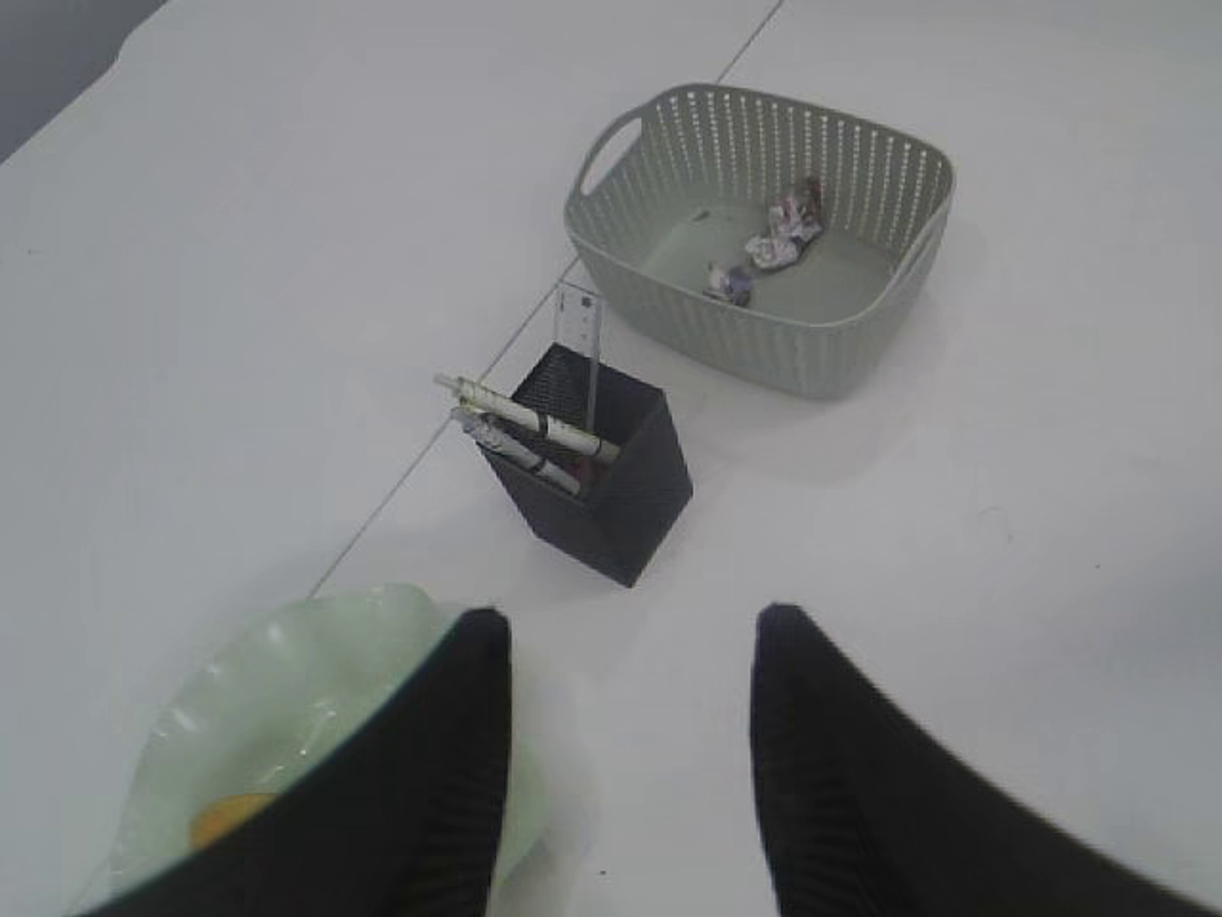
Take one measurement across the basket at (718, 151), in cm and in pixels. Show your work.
True size ≈ 17.2 cm
Opposite edges: (706, 362), (793, 101)
Size in pixels = √((793 - 706)² + (362 - 101)²) = 275 px
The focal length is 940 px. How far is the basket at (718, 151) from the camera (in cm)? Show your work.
Depth = focal length × true size / size in pixels = 940 × 17.2 / 275 = 58.8 cm
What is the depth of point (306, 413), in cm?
64.9
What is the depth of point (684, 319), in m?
0.548
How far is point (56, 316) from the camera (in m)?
0.754
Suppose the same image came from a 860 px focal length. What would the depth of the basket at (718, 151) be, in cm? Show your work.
Depth = focal length × true size / size in pixels = 860 × 17.2 / 275 = 53.8 cm
